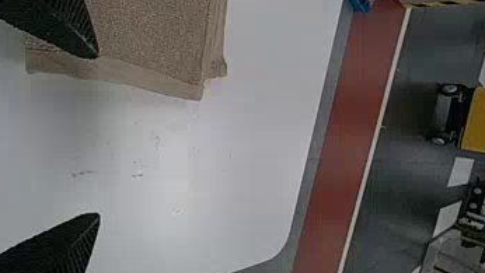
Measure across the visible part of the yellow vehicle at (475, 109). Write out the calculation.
Real size ≈ 71.3 cm
Opposite edges: (469, 149), (479, 87)
Size in pixels = √((479 − 469)² + (149 − 87)²) = 63 px
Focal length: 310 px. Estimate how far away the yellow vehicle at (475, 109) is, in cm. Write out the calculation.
Depth = focal length × real size ÷ size in pixels = 310 × 71.3 ÷ 63 = 350.8 cm
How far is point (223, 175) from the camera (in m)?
0.344
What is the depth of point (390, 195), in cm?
334.6
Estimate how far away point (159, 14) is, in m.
0.245
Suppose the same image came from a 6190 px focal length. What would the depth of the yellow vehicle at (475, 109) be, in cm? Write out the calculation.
Depth = focal length × real size ÷ size in pixels = 6190 × 71.3 ÷ 63 = 7005.5 cm
